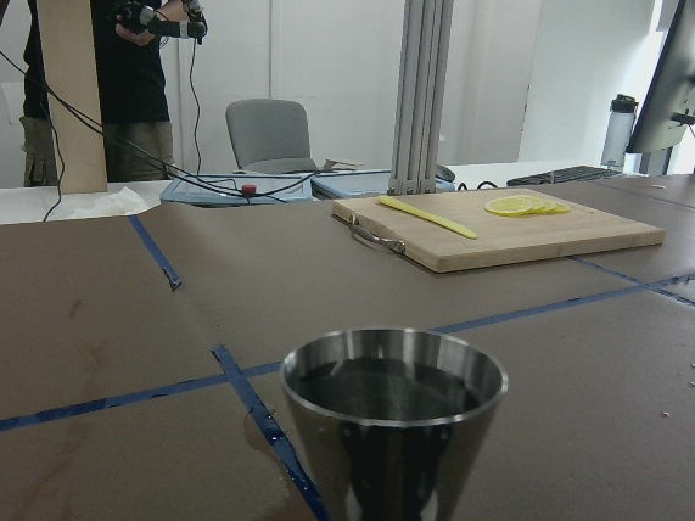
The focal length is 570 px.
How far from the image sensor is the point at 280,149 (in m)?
2.40

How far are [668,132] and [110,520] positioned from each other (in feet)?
4.71

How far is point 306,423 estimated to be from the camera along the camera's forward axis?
0.17 meters

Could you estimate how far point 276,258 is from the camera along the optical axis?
0.56 metres

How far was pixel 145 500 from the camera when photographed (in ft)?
0.81

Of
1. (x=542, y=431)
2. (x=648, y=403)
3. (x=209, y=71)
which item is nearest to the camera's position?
(x=542, y=431)

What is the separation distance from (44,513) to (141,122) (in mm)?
1442

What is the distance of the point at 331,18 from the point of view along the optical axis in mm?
2707

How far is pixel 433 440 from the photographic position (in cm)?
15.8

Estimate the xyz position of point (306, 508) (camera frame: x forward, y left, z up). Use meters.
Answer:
(0.249, 0.018, -0.110)

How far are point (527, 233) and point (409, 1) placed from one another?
34.9 cm

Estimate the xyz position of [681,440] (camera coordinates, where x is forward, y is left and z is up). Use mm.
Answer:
(311, -184, -99)

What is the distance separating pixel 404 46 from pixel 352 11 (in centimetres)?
218.1

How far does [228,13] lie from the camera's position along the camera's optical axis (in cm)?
246.7

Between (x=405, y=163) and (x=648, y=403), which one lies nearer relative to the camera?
(x=648, y=403)

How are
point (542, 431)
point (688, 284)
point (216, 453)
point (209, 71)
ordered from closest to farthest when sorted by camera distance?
point (216, 453), point (542, 431), point (688, 284), point (209, 71)

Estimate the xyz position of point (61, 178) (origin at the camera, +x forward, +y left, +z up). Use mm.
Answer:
(1177, 597, 171)

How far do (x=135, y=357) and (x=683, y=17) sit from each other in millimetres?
1203

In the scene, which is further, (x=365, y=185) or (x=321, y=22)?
(x=321, y=22)

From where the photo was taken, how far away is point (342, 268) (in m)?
0.55

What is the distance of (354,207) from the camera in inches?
27.36

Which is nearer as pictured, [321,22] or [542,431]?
[542,431]

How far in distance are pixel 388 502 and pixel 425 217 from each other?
51.0 centimetres
